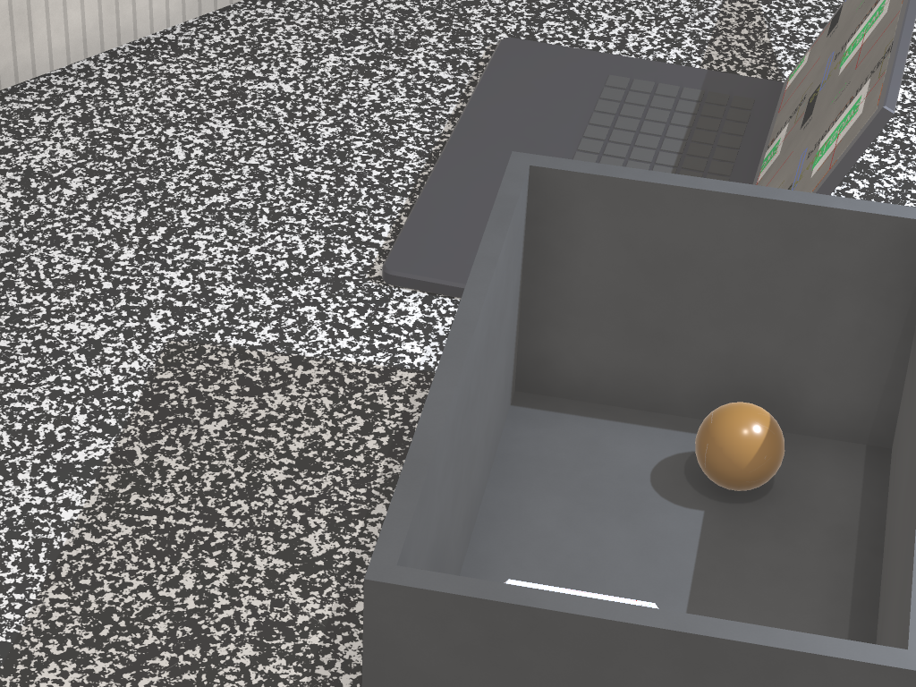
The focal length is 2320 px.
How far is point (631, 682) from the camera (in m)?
1.070
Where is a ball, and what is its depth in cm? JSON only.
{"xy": [740, 446], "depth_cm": 135.0}
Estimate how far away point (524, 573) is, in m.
1.319
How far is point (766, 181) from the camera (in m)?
1.594
